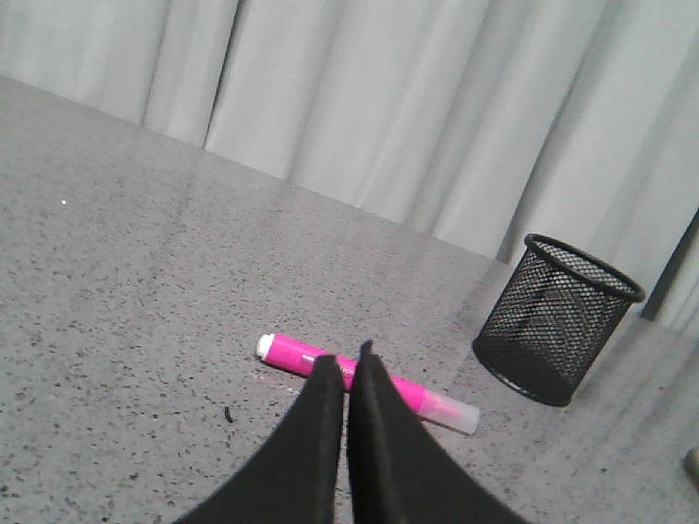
[INFO] point column 561, row 418 range from camera (centimeters): 37.4
[INFO] nearer to lens (point column 368, row 501 / point column 182, row 331): point column 368, row 501
[INFO] range to point column 94, row 18 (centimeters): 58.2
[INFO] distance from point column 666, row 38 to point column 561, row 418 (centimeters): 48.6
